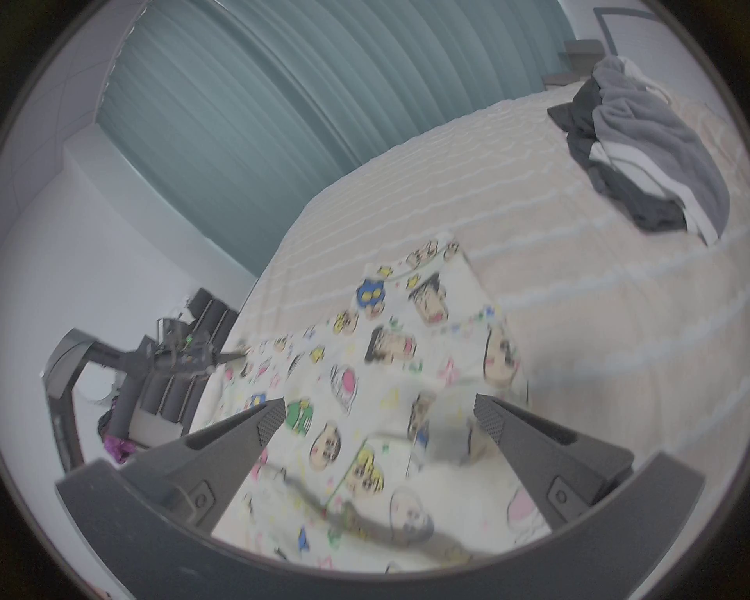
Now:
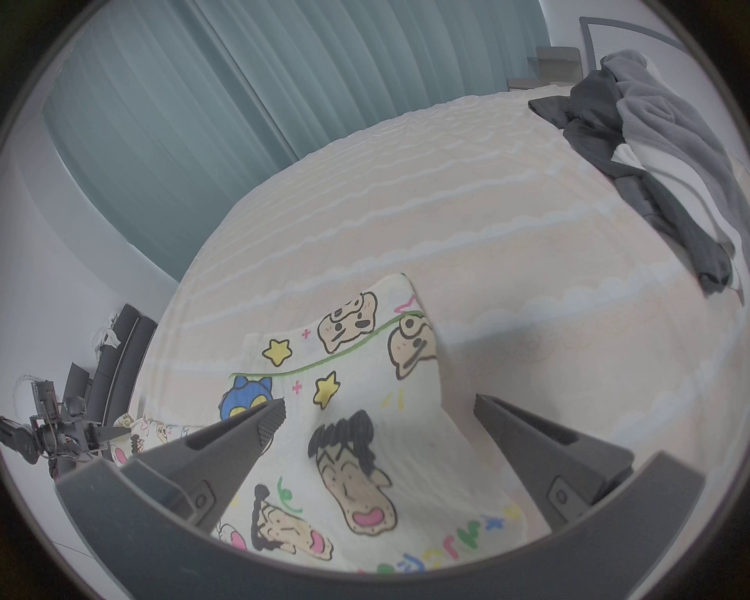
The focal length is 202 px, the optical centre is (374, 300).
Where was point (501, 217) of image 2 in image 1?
[505, 202]
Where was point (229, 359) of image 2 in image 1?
[344, 287]
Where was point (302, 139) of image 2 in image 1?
[362, 146]
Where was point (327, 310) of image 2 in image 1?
[411, 251]
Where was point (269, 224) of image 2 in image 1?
[354, 215]
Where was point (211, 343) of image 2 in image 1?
[325, 284]
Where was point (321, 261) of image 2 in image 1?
[403, 232]
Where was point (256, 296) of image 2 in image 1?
[359, 254]
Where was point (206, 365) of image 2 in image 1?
[322, 295]
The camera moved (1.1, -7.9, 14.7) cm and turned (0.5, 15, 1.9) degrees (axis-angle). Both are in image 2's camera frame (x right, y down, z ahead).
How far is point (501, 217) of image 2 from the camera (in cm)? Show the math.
In image 1: (505, 202)
Lens distortion: too large to triangulate
Estimated depth ≈ 14.7 cm
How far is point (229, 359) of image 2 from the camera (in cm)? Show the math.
In image 1: (344, 287)
Lens distortion: too large to triangulate
Estimated depth ≈ 18.1 cm
